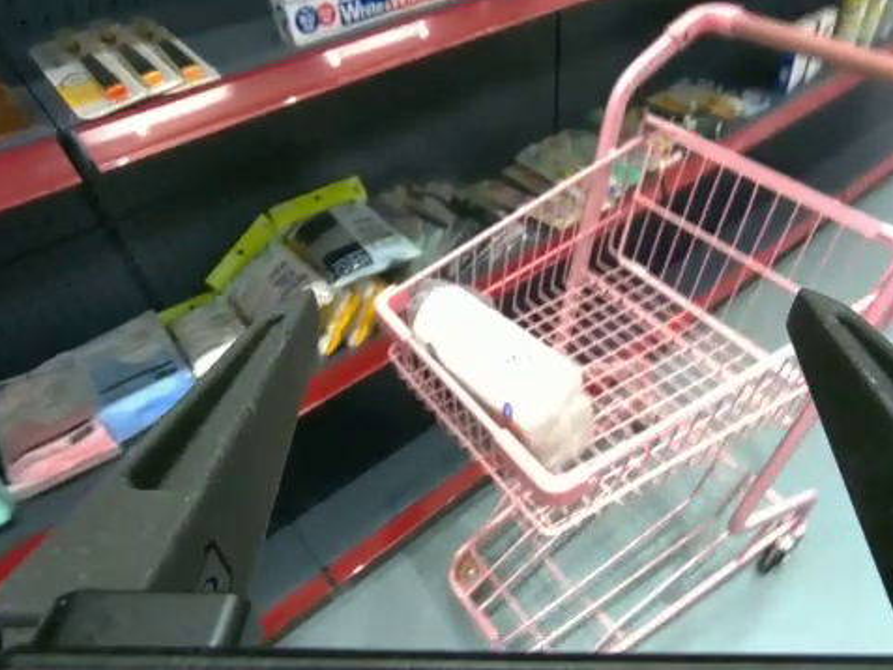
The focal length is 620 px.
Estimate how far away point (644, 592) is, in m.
1.175
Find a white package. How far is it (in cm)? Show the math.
Location: (497, 371)
Edge pixels: (476, 399), (536, 337)
Apparent size = sqrt((536 - 476)^2 + (399 - 337)^2) = 86 px
Actual size ≈ 7.8 cm
Depth = focal length * actual size / apparent size = 620 * 7.8 / 86 = 56.2 cm
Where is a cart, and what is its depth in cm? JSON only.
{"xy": [845, 57], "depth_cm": 66.9}
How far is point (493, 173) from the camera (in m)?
1.298
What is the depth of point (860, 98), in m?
2.029
